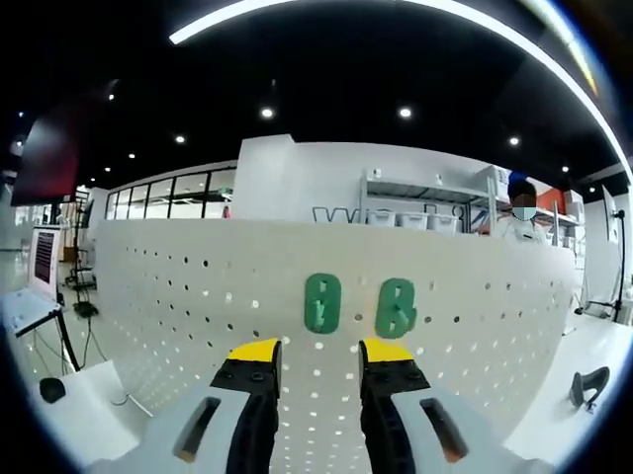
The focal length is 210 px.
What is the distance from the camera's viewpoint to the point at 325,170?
2602 millimetres

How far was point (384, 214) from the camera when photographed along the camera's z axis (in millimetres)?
1963

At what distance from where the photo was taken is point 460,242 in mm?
127

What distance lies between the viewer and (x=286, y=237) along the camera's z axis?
148 millimetres

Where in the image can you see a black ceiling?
(326, 59)

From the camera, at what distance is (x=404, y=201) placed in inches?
96.13

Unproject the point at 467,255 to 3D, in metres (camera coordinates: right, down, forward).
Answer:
(0.108, 0.008, 0.126)

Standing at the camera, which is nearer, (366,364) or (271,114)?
(366,364)

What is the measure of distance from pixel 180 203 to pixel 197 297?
14.448 ft

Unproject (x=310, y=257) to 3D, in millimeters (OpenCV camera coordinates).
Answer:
(-7, 9, 145)

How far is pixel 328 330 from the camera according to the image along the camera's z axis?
0.465ft

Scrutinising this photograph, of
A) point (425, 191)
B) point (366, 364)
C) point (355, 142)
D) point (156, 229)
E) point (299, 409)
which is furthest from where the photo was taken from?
point (355, 142)

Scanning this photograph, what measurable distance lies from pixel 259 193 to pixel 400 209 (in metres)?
1.77

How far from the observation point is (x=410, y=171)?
2440 mm

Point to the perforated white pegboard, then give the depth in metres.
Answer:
(178, 295), 0.166 metres

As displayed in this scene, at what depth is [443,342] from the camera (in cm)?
12.7

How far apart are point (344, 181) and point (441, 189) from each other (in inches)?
47.28

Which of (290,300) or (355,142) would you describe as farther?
(355,142)

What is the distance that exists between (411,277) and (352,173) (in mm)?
2618
